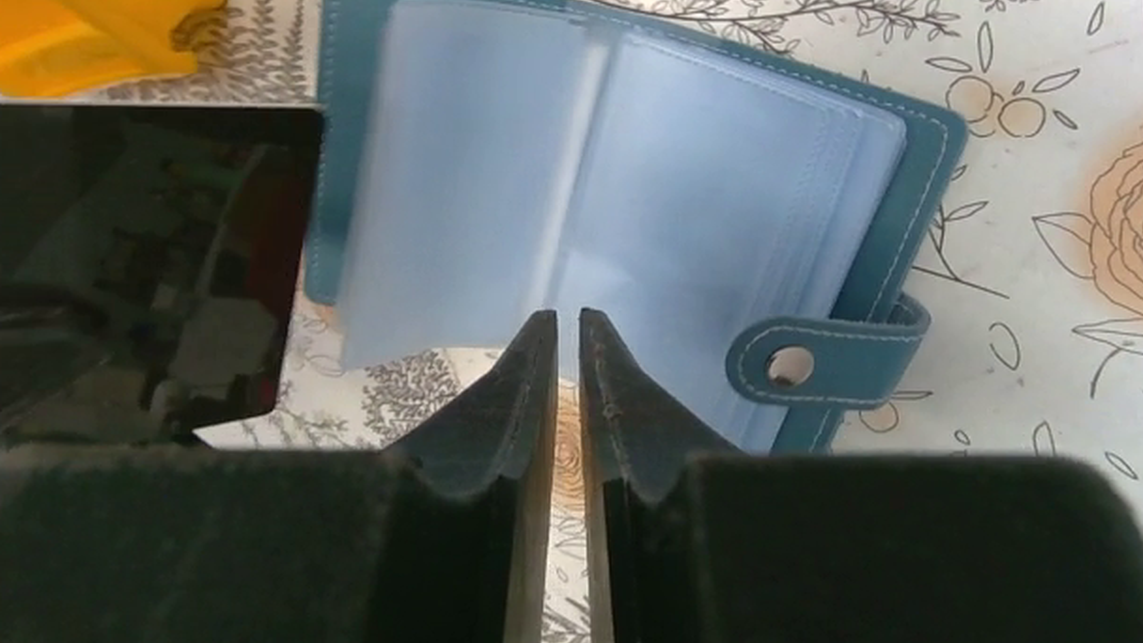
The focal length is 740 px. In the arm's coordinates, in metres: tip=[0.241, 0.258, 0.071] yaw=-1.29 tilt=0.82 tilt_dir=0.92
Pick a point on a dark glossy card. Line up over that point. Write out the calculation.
Dark glossy card: at (141, 228)
Where the gripper would land: (664, 274)
Error right in the image ≈ -0.042 m
Error up in the image ≈ 0.027 m
Image right, in the arm's axes = (cos(yaw), sin(yaw)) = (cos(-1.29), sin(-1.29)) = (0.277, -0.961)
Image up, in the arm's axes = (-sin(yaw), cos(yaw)) = (0.961, 0.277)
Move = error right * image right + error up * image up = -0.042 * (0.277, -0.961) + 0.027 * (0.961, 0.277) = (0.014, 0.048) m
New position = tip + move = (0.241, 0.258) + (0.014, 0.048) = (0.255, 0.306) m
Length of the move = sqrt(0.014^2 + 0.048^2) = 0.050 m
Already lined up (within 0.02 m)? 0.050 >= 0.02, so no
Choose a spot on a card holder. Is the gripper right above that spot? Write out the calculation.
Card holder: at (538, 130)
Where the gripper would land: (664, 274)
Error right in the image ≈ -0.034 m
Error up in the image ≈ 0.035 m
Image right, in the arm's axes = (cos(yaw), sin(yaw)) = (cos(-1.29), sin(-1.29)) = (0.277, -0.961)
Image up, in the arm's axes = (-sin(yaw), cos(yaw)) = (0.961, 0.277)
Move = error right * image right + error up * image up = -0.034 * (0.277, -0.961) + 0.035 * (0.961, 0.277) = (0.024, 0.042) m
New position = tip + move = (0.241, 0.258) + (0.024, 0.042) = (0.265, 0.300) m
Length of the move = sqrt(0.024^2 + 0.042^2) = 0.048 m
Lined up (within 0.02 m)? 0.048 >= 0.02, so no
